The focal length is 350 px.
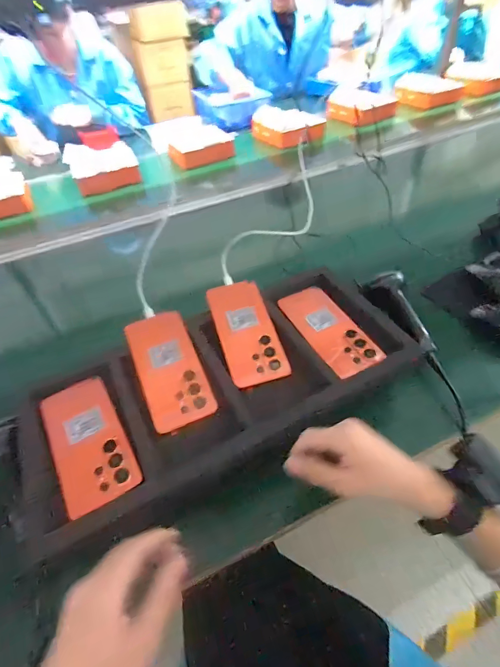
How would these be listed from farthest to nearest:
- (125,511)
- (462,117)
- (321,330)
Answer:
(462,117)
(321,330)
(125,511)

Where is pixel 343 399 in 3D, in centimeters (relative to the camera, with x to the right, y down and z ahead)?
(11.7, 8.2, 43.7)

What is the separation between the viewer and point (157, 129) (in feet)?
5.110

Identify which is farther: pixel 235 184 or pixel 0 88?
pixel 0 88

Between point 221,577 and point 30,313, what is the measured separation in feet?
6.884

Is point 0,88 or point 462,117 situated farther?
point 462,117

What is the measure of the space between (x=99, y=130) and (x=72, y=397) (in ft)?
4.433

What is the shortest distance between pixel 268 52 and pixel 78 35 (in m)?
0.773

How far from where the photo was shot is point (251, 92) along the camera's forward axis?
4.393 feet

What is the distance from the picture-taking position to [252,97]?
1.343 m

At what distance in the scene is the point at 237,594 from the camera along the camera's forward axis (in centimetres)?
48.2

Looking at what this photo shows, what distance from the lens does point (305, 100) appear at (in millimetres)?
1637

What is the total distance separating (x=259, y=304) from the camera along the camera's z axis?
51.8 centimetres

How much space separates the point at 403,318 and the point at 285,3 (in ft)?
5.344

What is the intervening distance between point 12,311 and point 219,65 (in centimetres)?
169.7

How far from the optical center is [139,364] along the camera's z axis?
462 mm

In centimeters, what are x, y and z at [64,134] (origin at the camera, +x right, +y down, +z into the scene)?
(-72.9, -78.0, 137.2)

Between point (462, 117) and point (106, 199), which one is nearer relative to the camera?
point (106, 199)

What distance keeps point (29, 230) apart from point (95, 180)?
0.846ft

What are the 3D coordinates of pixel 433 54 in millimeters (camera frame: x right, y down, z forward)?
(854, -1294, 1625)

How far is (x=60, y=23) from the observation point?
120.0 centimetres

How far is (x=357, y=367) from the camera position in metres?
0.454

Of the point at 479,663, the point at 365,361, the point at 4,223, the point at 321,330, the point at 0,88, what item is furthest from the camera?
the point at 0,88
